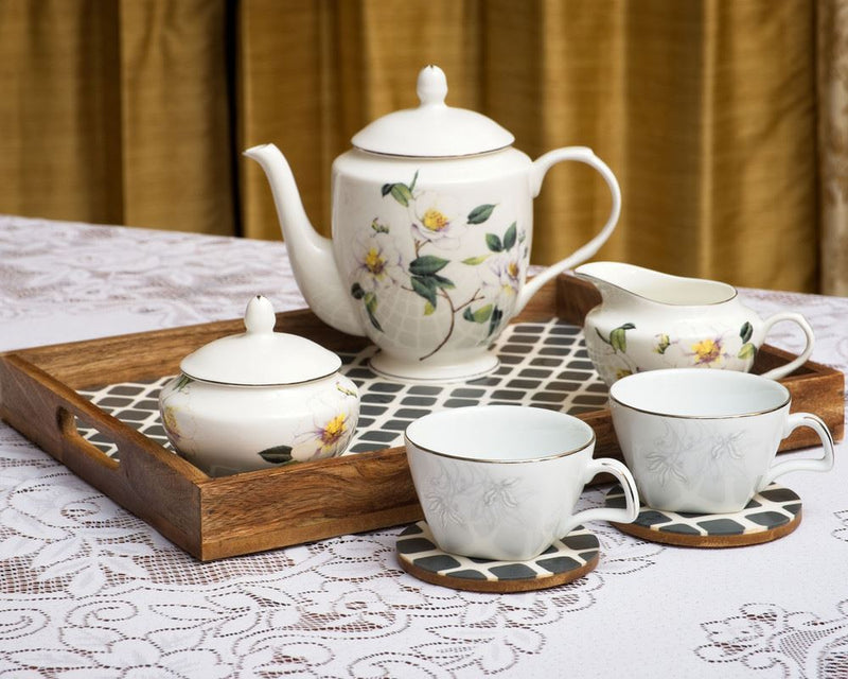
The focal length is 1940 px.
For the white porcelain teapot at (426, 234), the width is 18.9 centimeters.
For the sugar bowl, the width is 9.8 centimeters.
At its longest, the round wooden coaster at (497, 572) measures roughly 9.3 centimeters.
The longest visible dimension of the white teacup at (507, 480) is 10.4 centimeters.
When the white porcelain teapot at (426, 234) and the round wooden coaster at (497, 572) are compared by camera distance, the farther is the white porcelain teapot.
